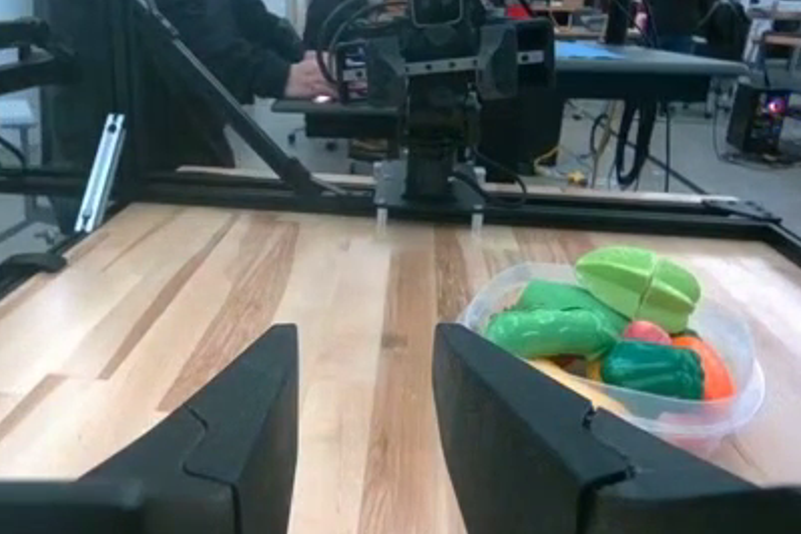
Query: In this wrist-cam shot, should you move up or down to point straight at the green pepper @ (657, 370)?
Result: The answer is down.
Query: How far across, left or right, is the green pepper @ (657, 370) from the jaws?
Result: 18.6 centimeters right, roughly.
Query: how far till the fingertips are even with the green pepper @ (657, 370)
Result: The green pepper @ (657, 370): 22.0 centimeters.
